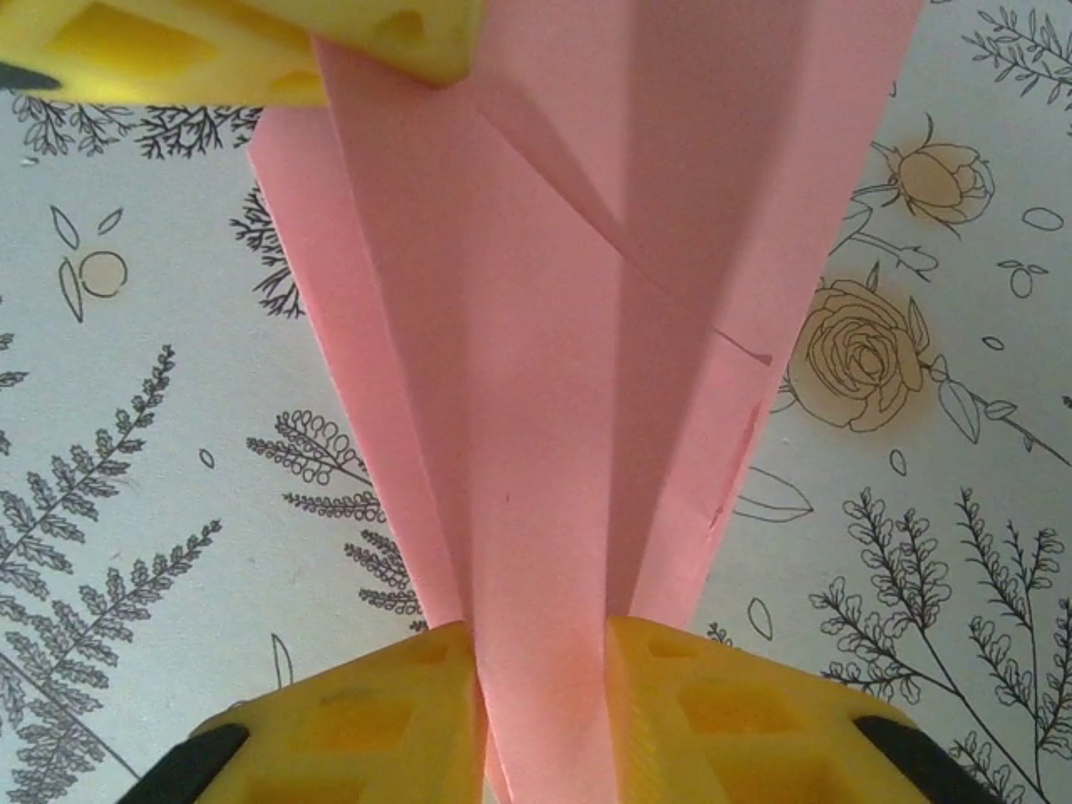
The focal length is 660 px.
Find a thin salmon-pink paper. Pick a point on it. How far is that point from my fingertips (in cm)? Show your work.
Where the fingertips would meet: at (549, 650), depth ≈ 9.3 cm
Thin salmon-pink paper: at (556, 280), depth ≈ 9.2 cm
Ahead = object depth - fingertip depth = 9.2 - 9.3 = -0.1 cm
Right of the fingertips ≈ 0.1 cm
Down from the fingertips ≈ -5.2 cm
Total distance = sqrt(ahead^2 + right^2 + down^2) = sqrt((-0.1)^2 + 0.1^2 + (-5.2)^2) = 5.2 cm
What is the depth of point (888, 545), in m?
0.11
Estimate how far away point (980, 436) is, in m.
0.12
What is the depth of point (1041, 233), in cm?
12.3
